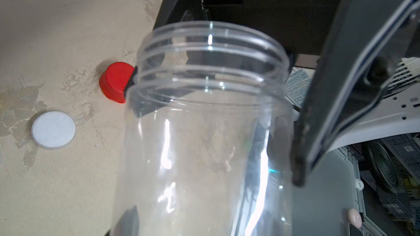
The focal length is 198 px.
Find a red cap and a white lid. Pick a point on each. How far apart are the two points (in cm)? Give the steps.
Red cap: at (116, 80), depth ≈ 35.7 cm
White lid: at (52, 131), depth ≈ 29.0 cm
Gap across the image ≈ 10.1 cm
Depth gap = 35.7 − 29.0 = 6.7 cm
Distance = √(gap across the image² + depth gap²) = √(10.1² + 6.7²) = 12.1 cm
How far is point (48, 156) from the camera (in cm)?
28.6
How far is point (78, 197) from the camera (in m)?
0.287
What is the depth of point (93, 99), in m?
0.347
